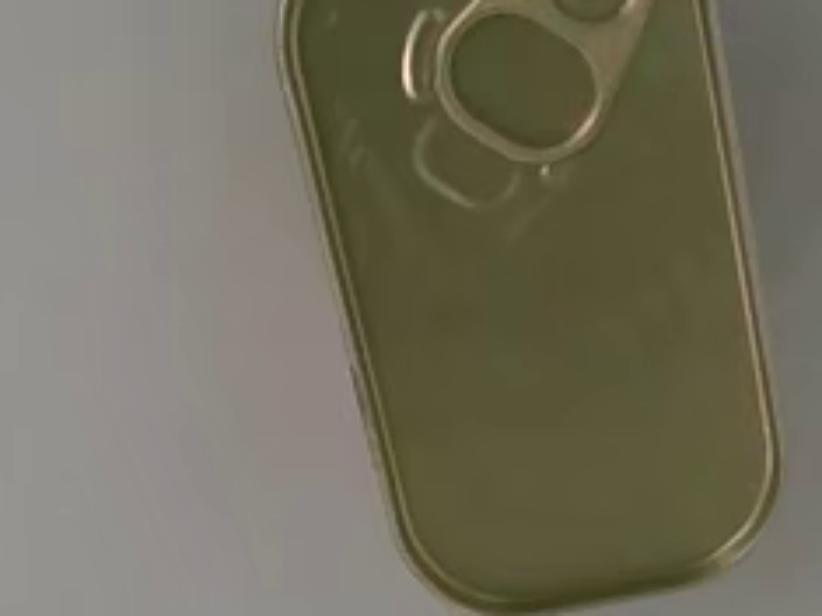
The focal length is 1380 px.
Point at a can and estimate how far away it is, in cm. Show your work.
Position in the image: (501, 68)
Opposite edges: (335, 277), (745, 200)
Span in the image = √((745 − 335)² + (277 − 200)²) = 417 px
Real span ≈ 5.6 cm
Distance = focal length × real span ÷ span in the image = 1380 × 5.6 ÷ 417 = 18.5 cm
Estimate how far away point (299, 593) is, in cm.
24.9
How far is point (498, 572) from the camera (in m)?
0.198
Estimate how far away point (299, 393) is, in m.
0.240
